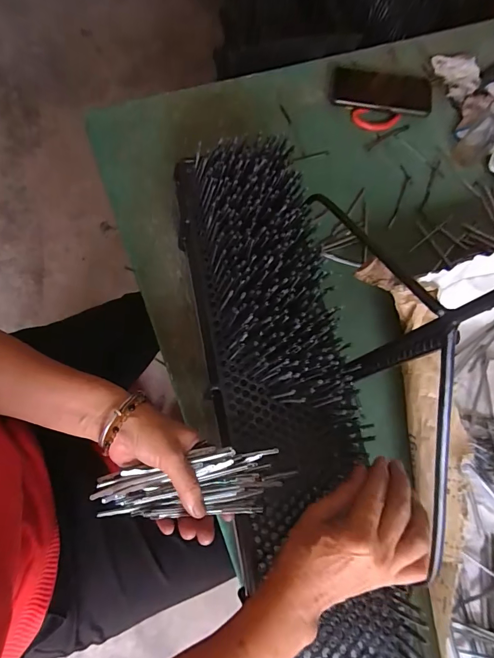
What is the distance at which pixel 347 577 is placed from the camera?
11.60 inches

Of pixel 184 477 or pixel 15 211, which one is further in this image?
pixel 15 211

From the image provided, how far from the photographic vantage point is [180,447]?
1.067ft

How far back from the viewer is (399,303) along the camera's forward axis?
0.528m

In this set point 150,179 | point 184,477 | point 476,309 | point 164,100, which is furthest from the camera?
point 164,100

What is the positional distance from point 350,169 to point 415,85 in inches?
7.66

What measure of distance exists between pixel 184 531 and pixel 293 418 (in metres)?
0.165

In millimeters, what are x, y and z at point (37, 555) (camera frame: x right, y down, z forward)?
(-218, 233, 338)

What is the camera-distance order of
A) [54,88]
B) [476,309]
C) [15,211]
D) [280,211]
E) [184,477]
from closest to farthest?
[476,309] < [184,477] < [280,211] < [15,211] < [54,88]

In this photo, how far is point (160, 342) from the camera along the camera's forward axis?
50.6 cm

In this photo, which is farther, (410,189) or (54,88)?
(54,88)

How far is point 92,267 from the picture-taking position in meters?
1.151

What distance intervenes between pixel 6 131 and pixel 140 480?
57.59 inches

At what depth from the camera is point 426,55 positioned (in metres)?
0.754

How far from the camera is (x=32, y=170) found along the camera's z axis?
1.227 meters

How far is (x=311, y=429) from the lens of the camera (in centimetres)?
41.4

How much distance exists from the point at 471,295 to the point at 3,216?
1.317 meters

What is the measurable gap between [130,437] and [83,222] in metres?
1.067

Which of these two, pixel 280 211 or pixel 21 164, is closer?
pixel 280 211

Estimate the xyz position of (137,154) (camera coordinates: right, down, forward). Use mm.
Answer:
(-177, -270, 560)

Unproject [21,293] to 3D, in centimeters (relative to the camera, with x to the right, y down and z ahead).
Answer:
(-73.9, -11.4, 108.5)

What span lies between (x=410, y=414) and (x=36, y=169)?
1.384 metres

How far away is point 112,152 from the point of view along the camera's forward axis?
1.879ft
